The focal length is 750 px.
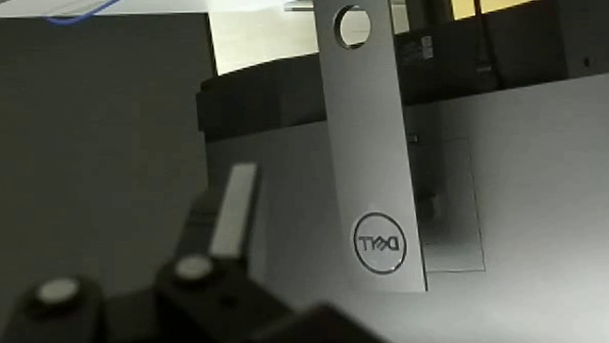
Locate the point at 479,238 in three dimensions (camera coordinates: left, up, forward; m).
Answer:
(-0.165, -0.062, 0.708)

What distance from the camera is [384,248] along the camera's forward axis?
2.193 ft

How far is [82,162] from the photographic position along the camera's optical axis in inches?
51.02

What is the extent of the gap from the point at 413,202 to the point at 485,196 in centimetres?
9.0

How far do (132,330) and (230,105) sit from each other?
80.2 cm

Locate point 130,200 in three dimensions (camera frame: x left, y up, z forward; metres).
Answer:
(0.314, -0.051, 1.371)

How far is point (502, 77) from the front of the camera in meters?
0.686

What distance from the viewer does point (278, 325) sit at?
0.320 feet

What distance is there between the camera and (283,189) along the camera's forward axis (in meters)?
0.857

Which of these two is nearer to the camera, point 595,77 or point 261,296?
point 261,296

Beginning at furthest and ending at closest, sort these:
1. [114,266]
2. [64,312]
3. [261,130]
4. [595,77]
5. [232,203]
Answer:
[114,266] → [261,130] → [595,77] → [232,203] → [64,312]

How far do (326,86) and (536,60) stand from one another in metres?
0.192

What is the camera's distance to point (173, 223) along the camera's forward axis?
4.752 feet

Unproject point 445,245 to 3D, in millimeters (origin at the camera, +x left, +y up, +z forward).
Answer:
(-136, -71, 730)

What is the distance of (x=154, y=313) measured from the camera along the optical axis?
0.378 feet

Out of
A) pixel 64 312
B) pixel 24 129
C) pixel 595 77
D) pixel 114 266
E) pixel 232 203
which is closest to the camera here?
pixel 64 312

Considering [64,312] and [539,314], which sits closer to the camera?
[64,312]

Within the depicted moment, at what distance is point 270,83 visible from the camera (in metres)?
0.857

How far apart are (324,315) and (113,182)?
1291mm

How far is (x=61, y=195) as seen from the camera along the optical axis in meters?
1.270

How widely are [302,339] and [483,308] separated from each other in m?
0.655

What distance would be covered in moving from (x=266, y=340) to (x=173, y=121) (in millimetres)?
1385

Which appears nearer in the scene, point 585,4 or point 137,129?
point 585,4
